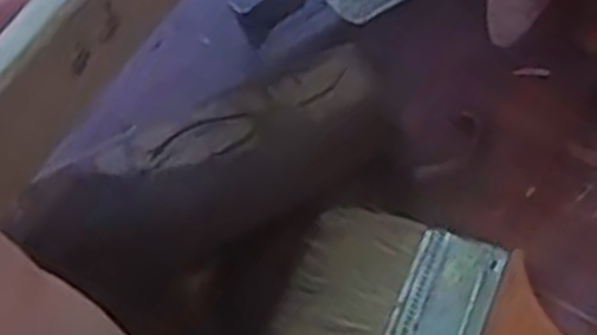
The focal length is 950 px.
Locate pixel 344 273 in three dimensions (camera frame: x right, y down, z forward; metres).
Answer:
(0.014, 0.033, 0.298)

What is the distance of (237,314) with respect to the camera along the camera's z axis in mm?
313

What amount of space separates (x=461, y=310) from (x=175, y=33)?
156mm

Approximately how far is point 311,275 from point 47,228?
8.2 centimetres

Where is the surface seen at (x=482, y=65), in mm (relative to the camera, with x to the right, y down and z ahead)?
(65, -36, 333)

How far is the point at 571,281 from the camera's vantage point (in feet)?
0.973

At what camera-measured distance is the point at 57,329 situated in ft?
0.659

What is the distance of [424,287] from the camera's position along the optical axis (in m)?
0.292

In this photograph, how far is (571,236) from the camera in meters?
0.303

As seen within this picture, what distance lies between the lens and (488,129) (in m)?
0.323

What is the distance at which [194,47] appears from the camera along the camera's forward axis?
364 mm

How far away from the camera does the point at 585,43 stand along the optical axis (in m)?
0.332

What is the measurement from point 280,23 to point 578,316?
15.2cm

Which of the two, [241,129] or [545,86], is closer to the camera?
[241,129]

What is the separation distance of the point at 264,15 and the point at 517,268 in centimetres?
13.4

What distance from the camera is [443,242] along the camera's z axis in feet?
0.976

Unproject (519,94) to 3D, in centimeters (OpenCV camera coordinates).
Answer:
(7.7, -2.5, 32.8)

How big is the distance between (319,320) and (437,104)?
88 millimetres

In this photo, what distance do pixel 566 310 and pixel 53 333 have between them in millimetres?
165

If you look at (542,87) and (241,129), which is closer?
(241,129)
